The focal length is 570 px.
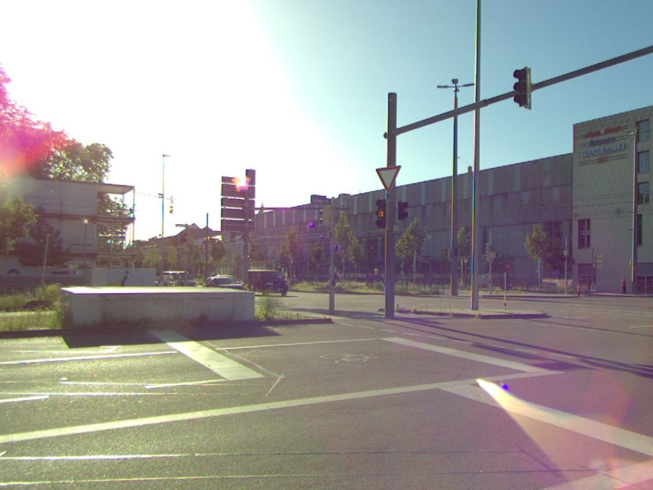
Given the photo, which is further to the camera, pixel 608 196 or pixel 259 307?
pixel 608 196

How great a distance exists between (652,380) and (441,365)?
2810 millimetres

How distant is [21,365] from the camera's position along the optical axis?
7987 mm

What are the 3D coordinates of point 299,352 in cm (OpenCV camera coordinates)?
(-42, 165, 902)

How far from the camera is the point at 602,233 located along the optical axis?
224 feet

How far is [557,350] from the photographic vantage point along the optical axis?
9.69 meters

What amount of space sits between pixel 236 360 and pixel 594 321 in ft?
36.5

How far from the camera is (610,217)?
221 ft

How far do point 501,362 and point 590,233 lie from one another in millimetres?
68642

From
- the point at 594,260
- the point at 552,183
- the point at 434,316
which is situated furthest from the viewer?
the point at 552,183

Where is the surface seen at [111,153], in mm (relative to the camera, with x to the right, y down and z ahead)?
(-24937, -10178, 68777)

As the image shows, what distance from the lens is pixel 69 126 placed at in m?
68.5

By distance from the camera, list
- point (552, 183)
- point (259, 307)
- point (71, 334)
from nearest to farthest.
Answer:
point (71, 334) → point (259, 307) → point (552, 183)

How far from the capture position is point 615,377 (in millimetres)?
7357

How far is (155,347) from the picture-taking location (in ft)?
30.8

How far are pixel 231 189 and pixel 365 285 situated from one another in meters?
17.4

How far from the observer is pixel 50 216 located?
45.8 meters

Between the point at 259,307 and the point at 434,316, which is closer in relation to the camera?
the point at 259,307

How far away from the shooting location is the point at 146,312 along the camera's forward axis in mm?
12619

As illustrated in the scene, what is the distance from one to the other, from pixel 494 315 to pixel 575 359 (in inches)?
299

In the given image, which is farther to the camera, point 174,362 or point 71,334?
point 71,334

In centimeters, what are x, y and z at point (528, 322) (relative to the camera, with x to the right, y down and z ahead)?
(530, 193, 1458)

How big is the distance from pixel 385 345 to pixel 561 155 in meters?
72.4
